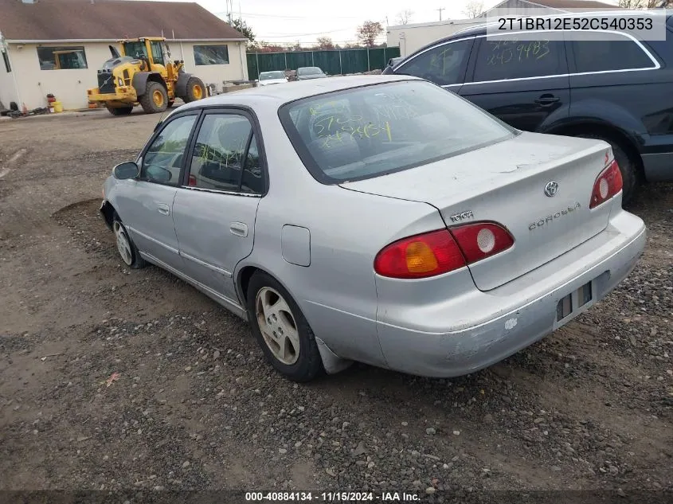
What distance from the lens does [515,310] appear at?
247cm

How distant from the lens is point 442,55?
6.54m

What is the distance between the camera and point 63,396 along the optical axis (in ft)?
11.5

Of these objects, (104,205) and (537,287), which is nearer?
(537,287)

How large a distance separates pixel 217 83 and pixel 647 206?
3223cm

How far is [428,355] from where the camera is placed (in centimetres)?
242

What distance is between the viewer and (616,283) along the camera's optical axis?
3.05m

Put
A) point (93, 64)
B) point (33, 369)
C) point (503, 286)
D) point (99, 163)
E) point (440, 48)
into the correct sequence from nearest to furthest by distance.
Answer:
point (503, 286), point (33, 369), point (440, 48), point (99, 163), point (93, 64)

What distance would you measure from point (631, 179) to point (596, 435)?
11.6 ft

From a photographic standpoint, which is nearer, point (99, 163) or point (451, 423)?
point (451, 423)

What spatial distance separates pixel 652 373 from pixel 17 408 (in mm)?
3574

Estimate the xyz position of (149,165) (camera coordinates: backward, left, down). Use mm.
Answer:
(-4582, 1470, -682)

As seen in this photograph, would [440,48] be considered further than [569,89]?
Yes

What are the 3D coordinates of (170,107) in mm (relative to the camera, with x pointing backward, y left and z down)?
(-25250, 7171, -6240)

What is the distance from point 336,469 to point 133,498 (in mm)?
917

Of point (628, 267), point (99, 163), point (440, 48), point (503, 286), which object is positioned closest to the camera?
point (503, 286)

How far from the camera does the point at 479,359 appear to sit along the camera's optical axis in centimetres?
246

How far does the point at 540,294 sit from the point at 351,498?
1197 mm

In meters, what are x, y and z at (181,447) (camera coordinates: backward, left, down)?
(-2.91, 0.78, 0.98)

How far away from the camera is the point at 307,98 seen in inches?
134

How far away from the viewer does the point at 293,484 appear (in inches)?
101

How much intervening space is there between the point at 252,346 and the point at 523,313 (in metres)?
1.95

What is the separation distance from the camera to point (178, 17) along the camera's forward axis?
35438 millimetres
